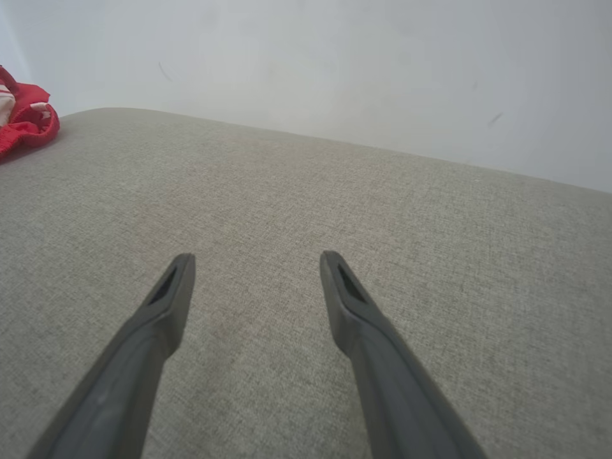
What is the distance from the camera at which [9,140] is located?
26.3cm

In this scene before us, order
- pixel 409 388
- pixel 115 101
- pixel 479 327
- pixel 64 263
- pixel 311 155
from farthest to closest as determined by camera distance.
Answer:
pixel 115 101
pixel 311 155
pixel 64 263
pixel 479 327
pixel 409 388

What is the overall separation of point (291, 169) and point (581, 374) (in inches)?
7.72

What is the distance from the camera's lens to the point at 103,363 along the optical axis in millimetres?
61

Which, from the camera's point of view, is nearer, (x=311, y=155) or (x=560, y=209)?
(x=560, y=209)

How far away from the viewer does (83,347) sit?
125mm

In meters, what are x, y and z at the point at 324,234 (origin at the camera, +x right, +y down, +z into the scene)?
(0.010, 0.003, 0.182)

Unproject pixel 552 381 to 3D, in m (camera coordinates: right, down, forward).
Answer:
(0.088, 0.055, 0.120)

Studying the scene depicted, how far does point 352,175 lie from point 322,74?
0.893 feet

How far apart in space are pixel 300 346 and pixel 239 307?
33mm

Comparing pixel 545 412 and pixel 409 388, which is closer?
pixel 409 388

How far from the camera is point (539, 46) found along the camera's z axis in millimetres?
343

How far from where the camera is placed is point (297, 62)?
45.4 centimetres

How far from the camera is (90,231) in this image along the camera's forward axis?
18.1 centimetres

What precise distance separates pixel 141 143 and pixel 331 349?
266 mm

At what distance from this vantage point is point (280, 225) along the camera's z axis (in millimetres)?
188

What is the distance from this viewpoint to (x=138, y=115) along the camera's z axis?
36.7 centimetres

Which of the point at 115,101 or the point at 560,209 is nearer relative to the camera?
the point at 560,209

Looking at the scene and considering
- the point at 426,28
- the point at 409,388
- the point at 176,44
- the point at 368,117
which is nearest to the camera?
the point at 409,388

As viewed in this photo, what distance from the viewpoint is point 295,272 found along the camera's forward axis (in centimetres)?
15.8

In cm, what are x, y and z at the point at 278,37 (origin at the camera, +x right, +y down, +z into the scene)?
(-4.0, -27.6, 44.5)

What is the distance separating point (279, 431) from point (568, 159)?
44.4 centimetres

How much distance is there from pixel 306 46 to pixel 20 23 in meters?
0.790
